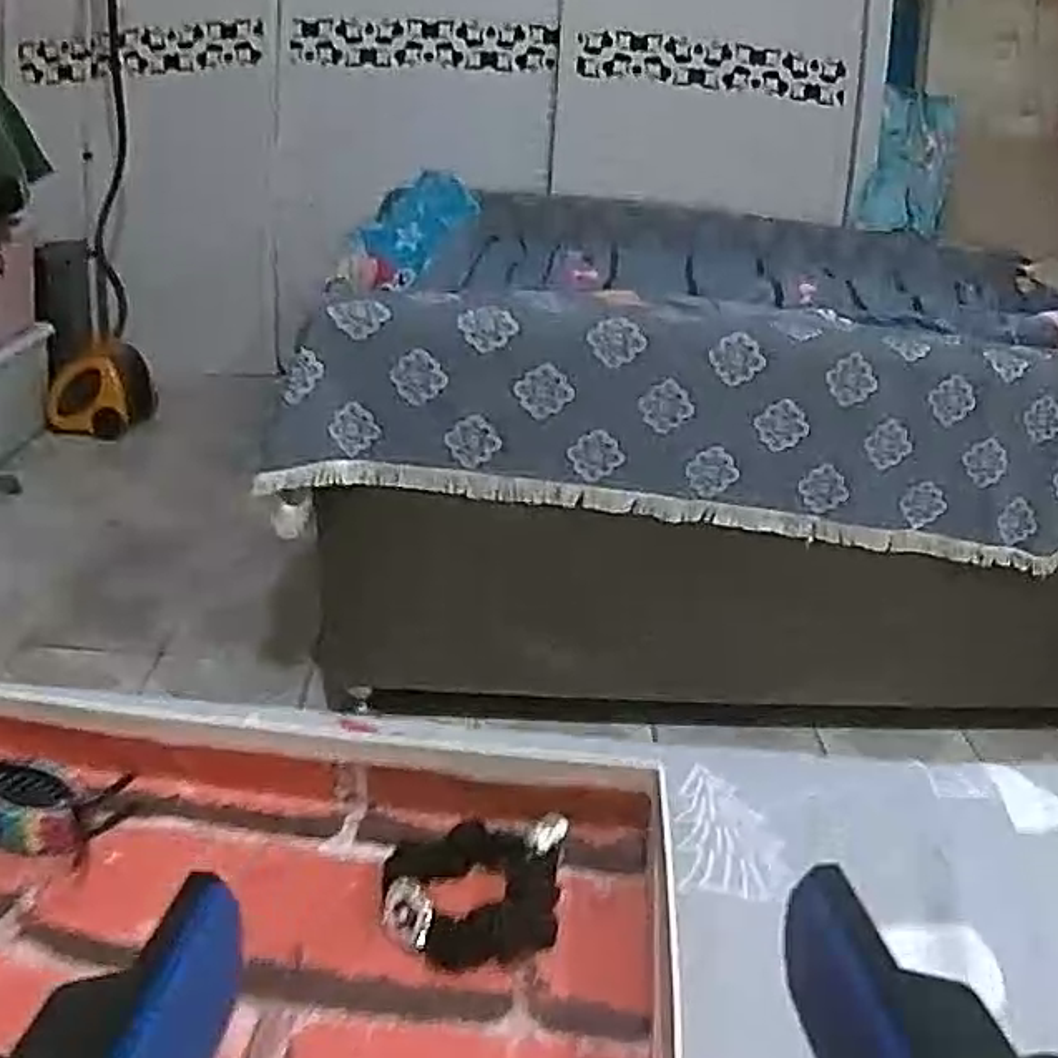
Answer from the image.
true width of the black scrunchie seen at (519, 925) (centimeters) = 6.0
